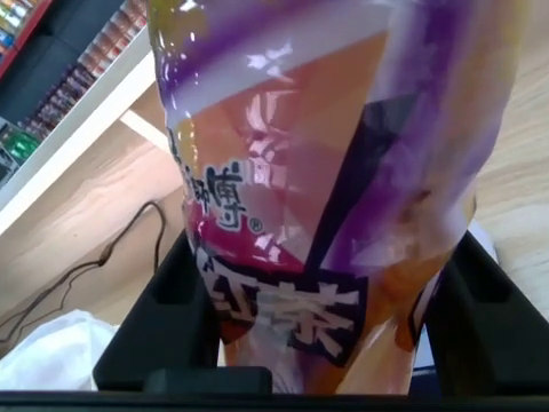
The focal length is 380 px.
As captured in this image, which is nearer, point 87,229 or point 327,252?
point 327,252

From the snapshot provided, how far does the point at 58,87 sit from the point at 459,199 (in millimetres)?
2363

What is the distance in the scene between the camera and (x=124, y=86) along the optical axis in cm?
33.0

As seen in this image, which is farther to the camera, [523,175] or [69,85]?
[69,85]

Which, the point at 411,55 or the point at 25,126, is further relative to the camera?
the point at 25,126

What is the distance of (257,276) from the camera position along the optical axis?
0.069 m

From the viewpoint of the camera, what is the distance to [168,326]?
73 millimetres

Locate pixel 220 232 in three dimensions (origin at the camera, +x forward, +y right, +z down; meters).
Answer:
(0.068, -0.010, 0.005)

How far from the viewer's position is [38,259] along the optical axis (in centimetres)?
68.9

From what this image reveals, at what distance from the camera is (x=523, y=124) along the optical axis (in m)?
0.246

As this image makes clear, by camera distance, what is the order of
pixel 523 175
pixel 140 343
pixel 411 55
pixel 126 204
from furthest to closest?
pixel 126 204 > pixel 523 175 > pixel 140 343 > pixel 411 55

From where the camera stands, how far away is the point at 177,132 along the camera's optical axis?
0.063m

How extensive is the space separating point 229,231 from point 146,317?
0.026 metres

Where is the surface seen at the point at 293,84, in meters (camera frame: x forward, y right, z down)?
(0.051, 0.003, -0.017)

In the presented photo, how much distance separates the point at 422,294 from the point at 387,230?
23 mm

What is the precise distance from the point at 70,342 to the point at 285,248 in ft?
1.256

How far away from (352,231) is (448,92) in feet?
0.084

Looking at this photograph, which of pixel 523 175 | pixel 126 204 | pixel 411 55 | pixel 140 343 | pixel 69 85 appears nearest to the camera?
pixel 411 55

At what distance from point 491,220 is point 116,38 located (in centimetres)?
204.2

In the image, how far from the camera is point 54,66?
2144mm

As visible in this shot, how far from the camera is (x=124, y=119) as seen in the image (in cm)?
34.3

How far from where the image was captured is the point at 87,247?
669mm

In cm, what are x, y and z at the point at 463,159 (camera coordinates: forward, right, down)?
(6.1, 3.1, -0.8)
